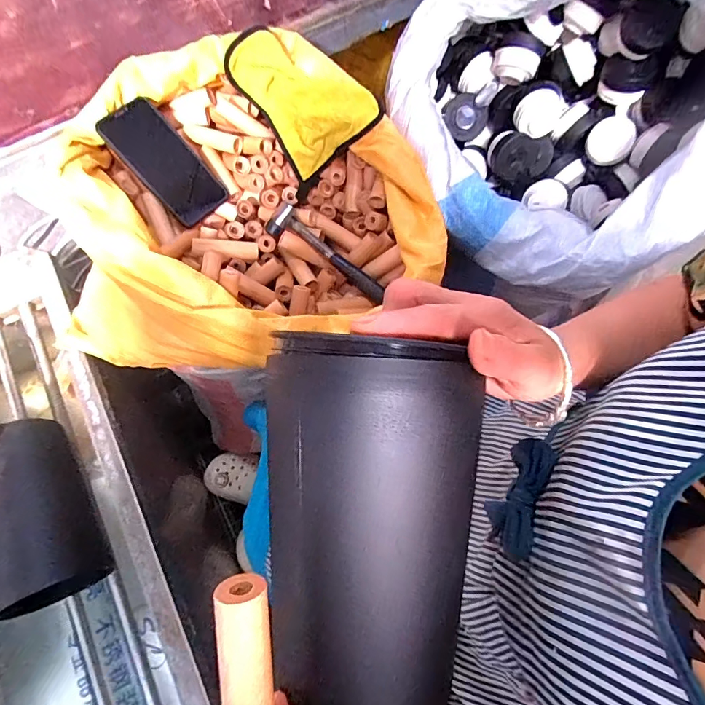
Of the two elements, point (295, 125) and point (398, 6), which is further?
point (398, 6)

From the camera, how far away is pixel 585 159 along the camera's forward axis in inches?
28.37

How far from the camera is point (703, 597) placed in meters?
0.193

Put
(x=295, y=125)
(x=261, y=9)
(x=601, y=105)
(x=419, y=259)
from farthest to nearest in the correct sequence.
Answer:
(x=601, y=105) → (x=261, y=9) → (x=295, y=125) → (x=419, y=259)

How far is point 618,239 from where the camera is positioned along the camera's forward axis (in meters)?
0.542

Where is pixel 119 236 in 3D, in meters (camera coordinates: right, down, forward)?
(-0.243, -0.121, 0.442)

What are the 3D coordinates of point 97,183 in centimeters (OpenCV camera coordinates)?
(-27.7, -18.4, 46.3)

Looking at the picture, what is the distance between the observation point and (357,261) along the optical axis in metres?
0.556

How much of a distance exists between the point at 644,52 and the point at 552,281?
0.376 metres

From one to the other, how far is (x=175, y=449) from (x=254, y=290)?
56.9 centimetres

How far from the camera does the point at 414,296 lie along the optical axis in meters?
0.247

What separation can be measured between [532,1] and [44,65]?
2.194 feet

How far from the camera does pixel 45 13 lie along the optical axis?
62.1 cm

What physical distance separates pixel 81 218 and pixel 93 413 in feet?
0.932

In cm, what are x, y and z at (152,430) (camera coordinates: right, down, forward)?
(-43.9, 17.0, 93.3)

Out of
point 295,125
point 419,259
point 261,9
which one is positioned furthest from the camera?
point 261,9

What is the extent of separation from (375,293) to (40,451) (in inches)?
21.30

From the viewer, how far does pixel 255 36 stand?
20.12 inches

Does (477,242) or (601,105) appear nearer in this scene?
(477,242)

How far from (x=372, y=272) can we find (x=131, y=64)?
1.268 ft

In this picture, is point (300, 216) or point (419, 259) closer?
point (419, 259)

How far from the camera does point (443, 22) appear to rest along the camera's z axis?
56.6cm

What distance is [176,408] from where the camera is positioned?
1.015m
